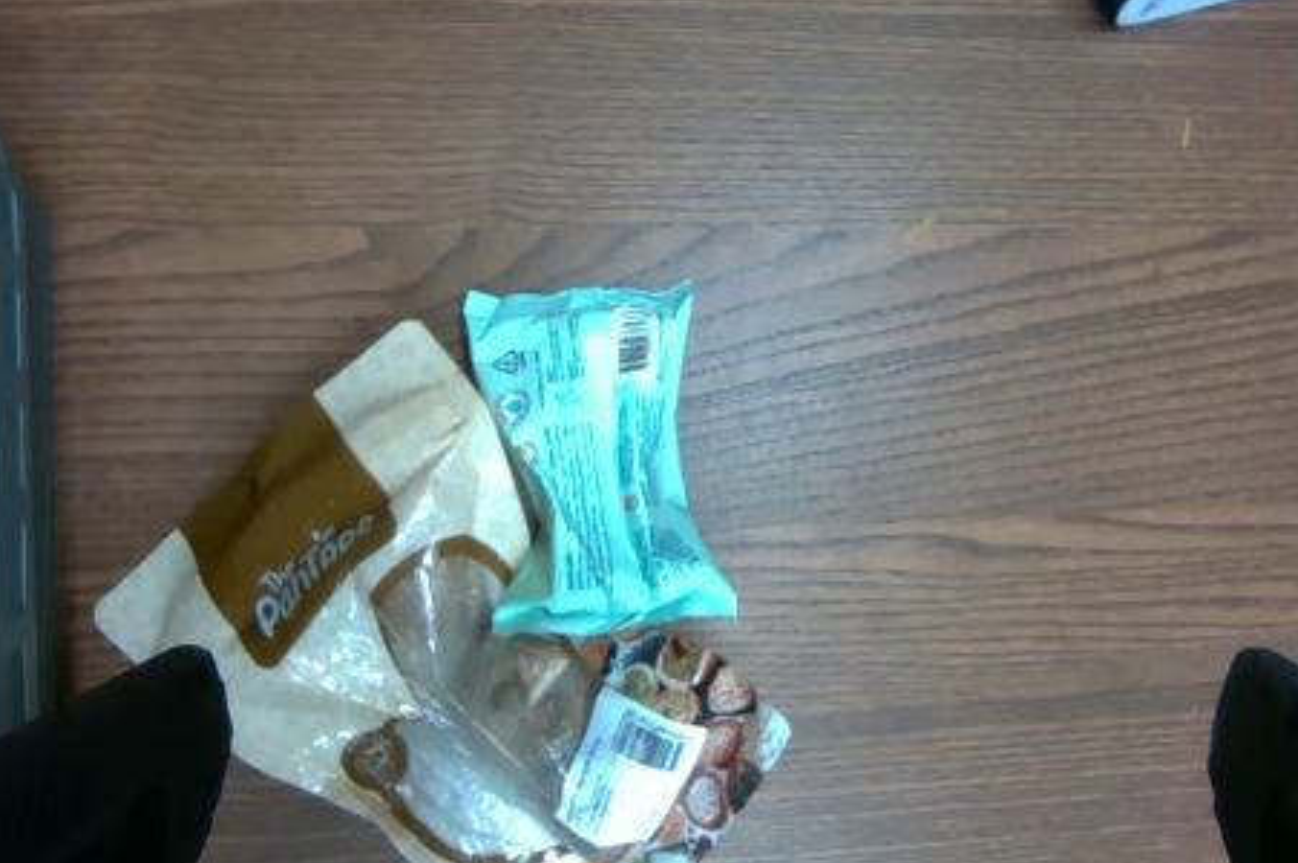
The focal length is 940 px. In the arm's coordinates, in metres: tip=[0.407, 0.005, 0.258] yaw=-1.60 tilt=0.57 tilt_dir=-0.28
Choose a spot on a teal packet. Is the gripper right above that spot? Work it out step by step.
Teal packet: pixel (577, 352)
Spot straight below the gripper: (595, 532)
Offset right in the picture ≈ -0.008 m
Offset up in the picture ≈ 0.063 m
Picture right, in the arm's axes = (cos(yaw), sin(yaw)) = (cos(-1.60), sin(-1.60)) = (-0.029, -1.000)
Picture up, in the arm's axes = (-sin(yaw), cos(yaw)) = (1.000, -0.029)
Move = offset right * picture right + offset up * picture up = -0.008 * (-0.029, -1.000) + 0.063 * (1.000, -0.029) = (0.063, 0.006) m
Target = tip + move = (0.407, 0.005) + (0.063, 0.006) = (0.470, 0.011) m
Distance to move = sqrt(0.063^2 + 0.006^2) = 0.063 m
Lined up (within 0.02 m)? 0.063 >= 0.02, so no
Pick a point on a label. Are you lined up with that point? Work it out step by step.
Label: pixel (634, 760)
Spot straight below the gripper: (595, 532)
Offset right in the picture ≈ 0.014 m
Offset up in the picture ≈ -0.074 m
Picture right, in the arm's axes = (cos(yaw), sin(yaw)) = (cos(-1.60), sin(-1.60)) = (-0.029, -1.000)
Picture up, in the arm's axes = (-sin(yaw), cos(yaw)) = (1.000, -0.029)
Move = offset right * picture right + offset up * picture up = 0.014 * (-0.029, -1.000) + (-0.074) * (1.000, -0.029) = (-0.074, -0.012) m
Target = tip + move = (0.407, 0.005) + (-0.074, -0.012) = (0.333, -0.007) m
Distance to move = sqrt((-0.074)^2 + (-0.012)^2) = 0.075 m
Lined up (within 0.02 m)? 0.075 >= 0.02, so no
